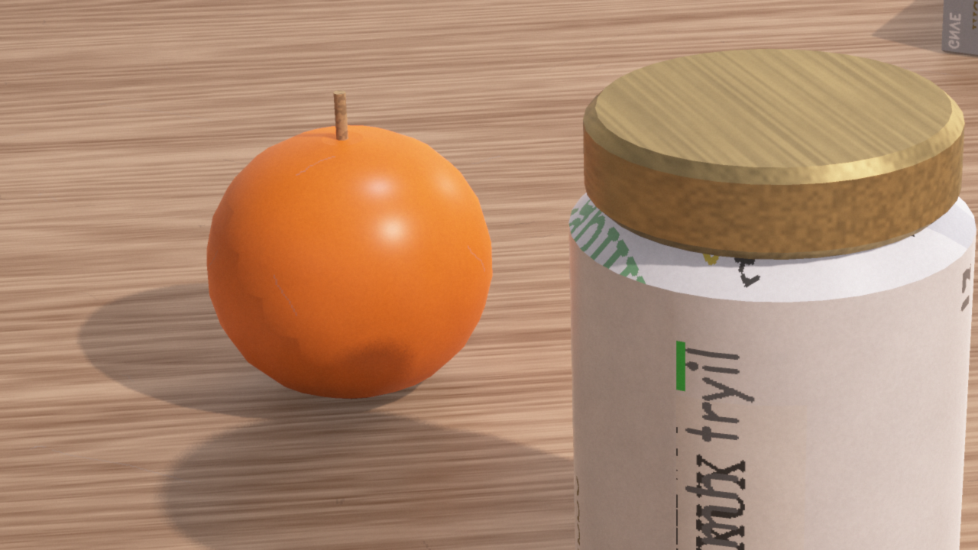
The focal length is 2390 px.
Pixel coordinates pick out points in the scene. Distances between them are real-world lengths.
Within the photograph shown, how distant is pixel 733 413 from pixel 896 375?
1.03 inches

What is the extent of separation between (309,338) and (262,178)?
1.38 inches

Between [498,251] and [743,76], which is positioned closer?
[743,76]

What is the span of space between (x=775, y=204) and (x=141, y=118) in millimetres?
354

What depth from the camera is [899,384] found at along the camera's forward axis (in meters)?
0.373

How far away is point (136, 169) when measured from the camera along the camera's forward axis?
2.111 feet

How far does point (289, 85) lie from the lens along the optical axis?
0.703m

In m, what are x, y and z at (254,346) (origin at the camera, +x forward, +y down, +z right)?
(0.493, 0.015, -0.048)

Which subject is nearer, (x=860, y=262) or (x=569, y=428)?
(x=860, y=262)

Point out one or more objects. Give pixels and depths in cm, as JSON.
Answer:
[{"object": "jar", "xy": [770, 307], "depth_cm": 36.2}]

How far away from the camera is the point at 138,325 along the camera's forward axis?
0.550m

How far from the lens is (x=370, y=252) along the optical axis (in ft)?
1.573

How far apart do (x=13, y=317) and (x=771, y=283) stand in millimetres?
247

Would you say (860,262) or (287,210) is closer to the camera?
(860,262)

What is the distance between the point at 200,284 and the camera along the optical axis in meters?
0.571

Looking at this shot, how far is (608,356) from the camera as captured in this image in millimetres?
382

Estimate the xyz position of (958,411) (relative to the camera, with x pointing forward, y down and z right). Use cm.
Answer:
(38.9, 2.2, 7.6)

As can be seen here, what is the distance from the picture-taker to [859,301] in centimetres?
36.3
